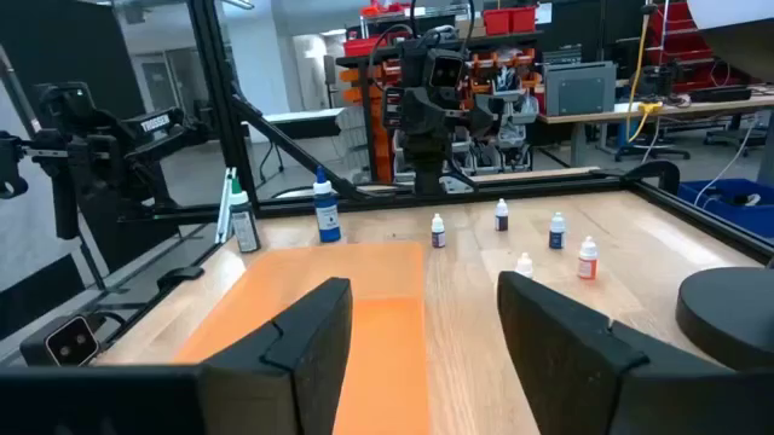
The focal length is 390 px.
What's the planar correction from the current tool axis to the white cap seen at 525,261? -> Right 135 millimeters, then down 134 millimeters
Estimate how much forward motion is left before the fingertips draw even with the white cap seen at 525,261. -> 281 millimeters
